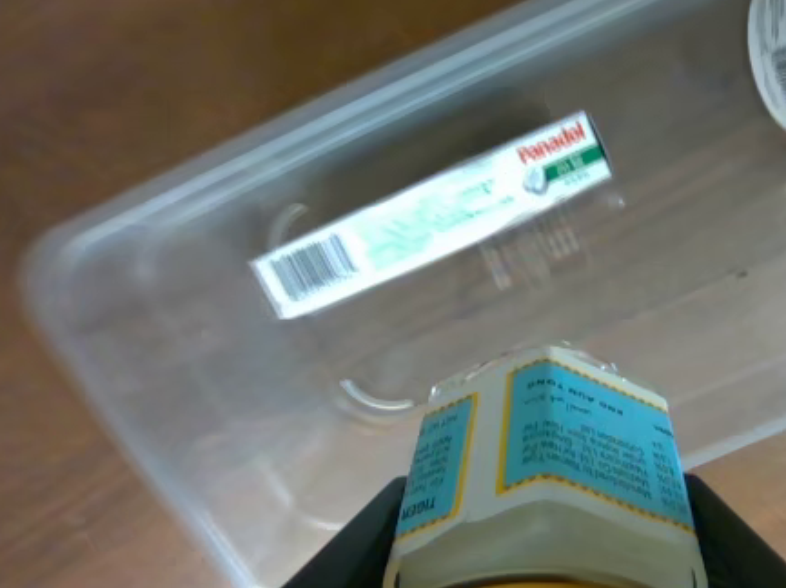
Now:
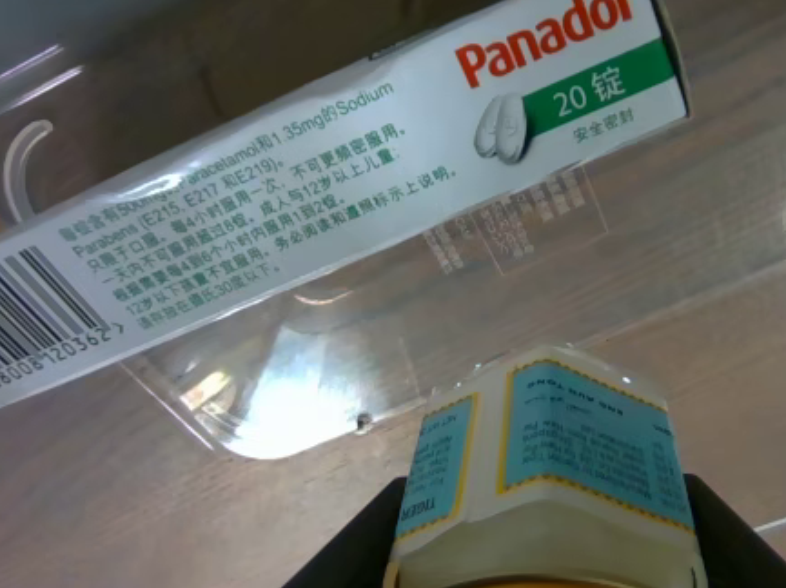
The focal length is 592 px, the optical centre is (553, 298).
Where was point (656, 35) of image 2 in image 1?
[595, 142]
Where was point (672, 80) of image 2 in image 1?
[603, 160]
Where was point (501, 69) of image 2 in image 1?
[534, 156]
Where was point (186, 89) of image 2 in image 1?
[373, 187]
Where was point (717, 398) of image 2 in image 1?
[675, 387]
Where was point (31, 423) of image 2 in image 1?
[238, 393]
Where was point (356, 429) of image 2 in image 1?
hidden
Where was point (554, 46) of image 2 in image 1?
[555, 147]
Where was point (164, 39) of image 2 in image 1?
[368, 163]
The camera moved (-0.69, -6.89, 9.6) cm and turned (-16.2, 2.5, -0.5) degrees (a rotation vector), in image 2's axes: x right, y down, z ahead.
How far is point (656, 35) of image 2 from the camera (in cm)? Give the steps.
Match in image 1: (595, 142)
Lens distortion: small
Corrected for the turn = (595, 142) rotated by (16.2, -2.5, 0.5) degrees = (575, -56)
Shift in y = -56 - 35 = -91 px
Pixels from centre = -56 - 298 = -354 px
Depth = (focal length * move down - pixels from centre * move ahead) / shift = (592 * (-6.89) - (-354) * 9.6) / (-91) = (-4078.88 - (-3398.4)) / (-91) = -680.48 / (-91) = 7.5 cm
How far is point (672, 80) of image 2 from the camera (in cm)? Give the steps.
Match in image 1: (603, 160)
Lens distortion: small
Corrected for the turn = (603, 160) rotated by (16.2, -2.5, 0.5) degrees = (583, -33)
Shift in y = -33 - 80 = -113 px
Pixels from centre = -33 - 298 = -331 px
Depth = (focal length * move down - pixels from centre * move ahead) / shift = (592 * (-6.89) - (-331) * 9.6) / (-113) = (-4078.88 - (-3177.6)) / (-113) = -901.28 / (-113) = 8.0 cm
